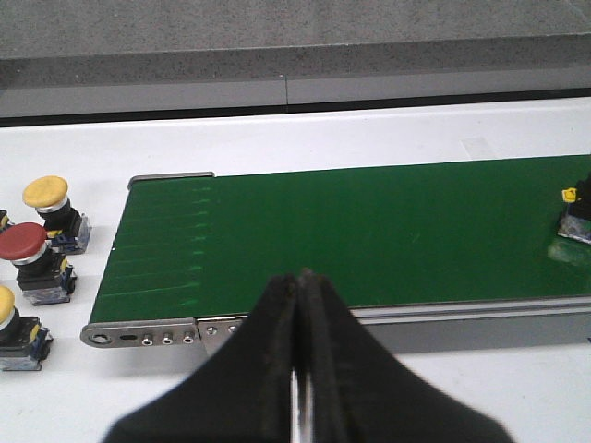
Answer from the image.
Check the photo: how much farther is the spot at pixel (311, 112) than the spot at pixel (332, 202), in cm? Just the number. Answer: 21.8
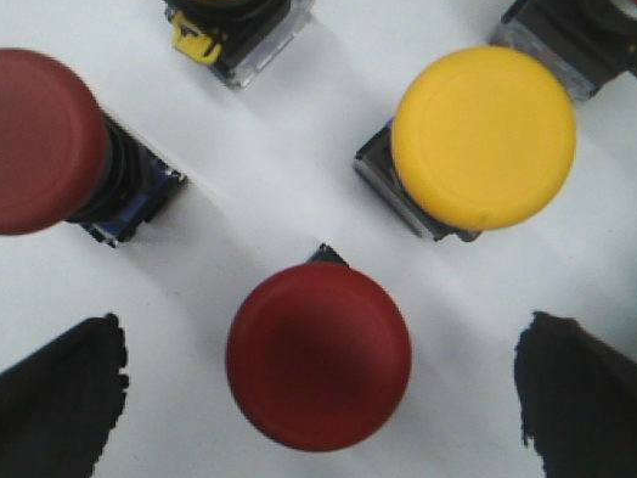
Check the photo: how much farther is the white tabletop near (336, 101) than the round red mushroom-head push button near (317, 353), in cm? Just the number. Answer: 7.6
